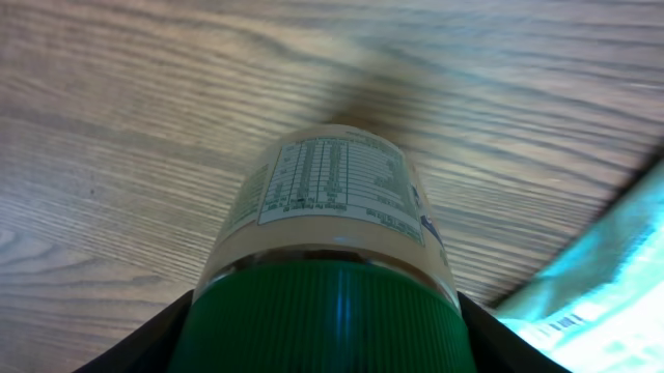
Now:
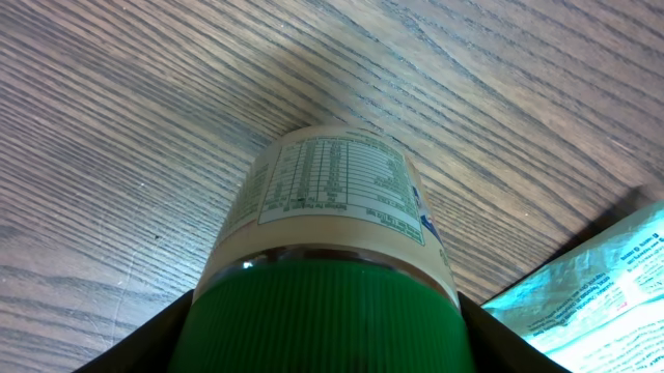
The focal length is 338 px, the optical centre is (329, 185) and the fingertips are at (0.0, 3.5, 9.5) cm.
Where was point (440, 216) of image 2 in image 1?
[465, 200]
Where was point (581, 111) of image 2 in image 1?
[580, 67]
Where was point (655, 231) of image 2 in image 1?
out of view
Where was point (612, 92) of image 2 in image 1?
[612, 38]
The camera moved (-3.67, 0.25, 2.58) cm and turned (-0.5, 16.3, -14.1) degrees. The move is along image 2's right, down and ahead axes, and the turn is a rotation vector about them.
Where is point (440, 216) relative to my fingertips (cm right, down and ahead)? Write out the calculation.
In image 1: (465, 200)
Lens distortion: small
Corrected for the turn = (465, 200) rotated by (0.5, -16.3, 14.1) degrees = (356, 215)
Disparity in x = 356 - 440 = -84 px
Pixels from centre = 356 - 329 = 27 px
Depth = (focal length * move right - pixels from centre * move ahead) / disparity = (338 * (-3.67) - 27 * 2.58) / (-84) = (-1240.46 - 69.66) / (-84) = -1310.12 / (-84) = 15.6 cm
Right of the camera = (x - centre x) * depth / focal length = (440 - 329) * 15.6 / 338 = 5.1 cm
Down from the camera = (y - centre y) * depth / focal length = (216 - 185) * 15.6 / 338 = 1.4 cm
From the fingertips = (right, down, depth) - fingertips = (5.1, 1.4, 15.6) - (0.0, 3.5, 9.5) = (5.1, -2.1, 6.1) cm
If I closed now, would that point be between the fingertips? no
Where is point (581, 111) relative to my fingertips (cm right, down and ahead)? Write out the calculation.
In image 1: (580, 67)
Lens distortion: small
Corrected for the turn = (580, 67) rotated by (0.5, -16.3, 14.1) degrees = (472, 126)
Disparity in x = 472 - 581 = -109 px
Pixels from centre = 472 - 329 = 143 px
Depth = (focal length * move right - pixels from centre * move ahead) / disparity = (338 * (-3.67) - 143 * 2.58) / (-109) = (-1240.46 - 368.94) / (-109) = -1609.4 / (-109) = 14.8 cm
Right of the camera ≈ 11.2 cm
Down from the camera ≈ -3.3 cm
From the fingertips = (right, down, depth) - fingertips = (11.2, -3.3, 14.8) - (0.0, 3.5, 9.5) = (11.2, -6.8, 5.3) cm
If I closed now, would that point be between the fingertips? no
